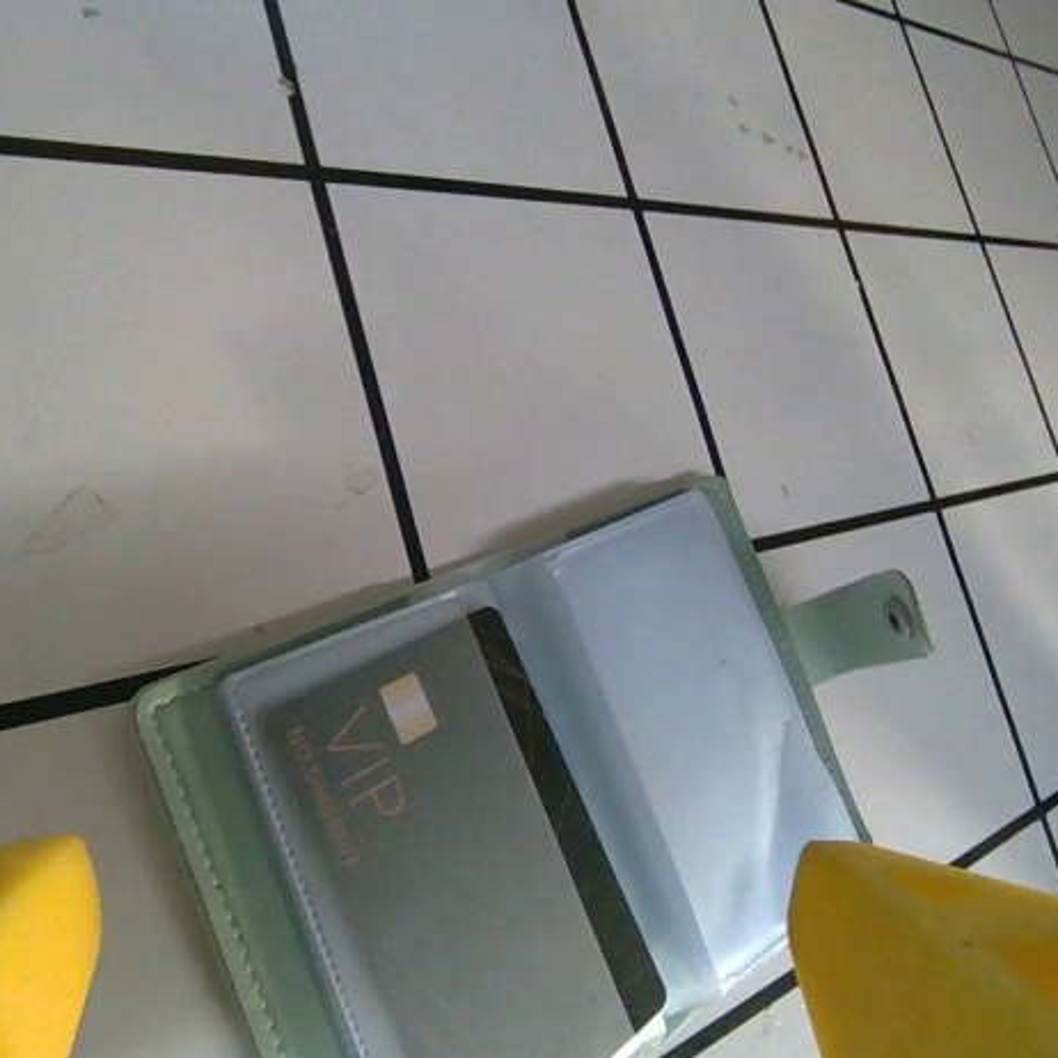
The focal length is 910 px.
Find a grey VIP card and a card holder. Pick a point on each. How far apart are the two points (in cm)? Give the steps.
Grey VIP card: pixel (433, 862), depth ≈ 15.8 cm
Card holder: pixel (674, 665), depth ≈ 19.7 cm
Offset across the image ≈ 6.0 cm
Depth offset = 19.7 - 15.8 = 3.9 cm
Total distance = √(offset across the image² + depth offset²) = √(6.0² + 3.9²) = 7.2 cm
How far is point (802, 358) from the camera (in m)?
0.27
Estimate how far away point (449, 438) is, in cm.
19.6
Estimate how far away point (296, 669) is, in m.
0.15
